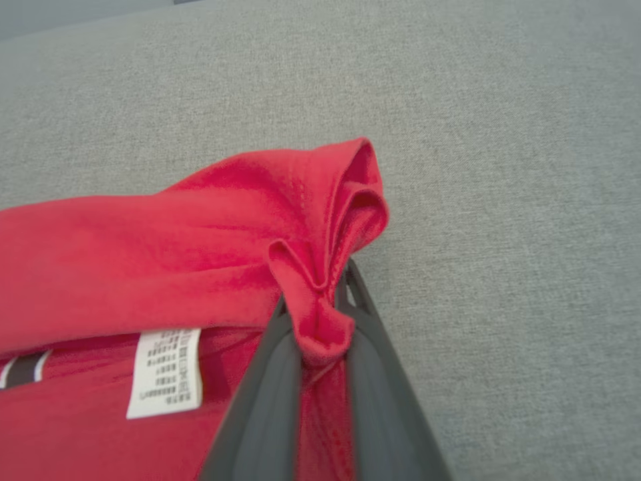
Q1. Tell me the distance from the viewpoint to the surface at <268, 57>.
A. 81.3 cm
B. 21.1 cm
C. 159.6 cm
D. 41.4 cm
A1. B

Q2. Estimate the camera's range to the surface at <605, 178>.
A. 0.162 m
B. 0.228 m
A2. A

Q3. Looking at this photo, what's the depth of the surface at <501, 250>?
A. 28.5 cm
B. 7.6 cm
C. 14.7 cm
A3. C

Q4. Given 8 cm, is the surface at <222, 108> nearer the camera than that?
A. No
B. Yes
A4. A

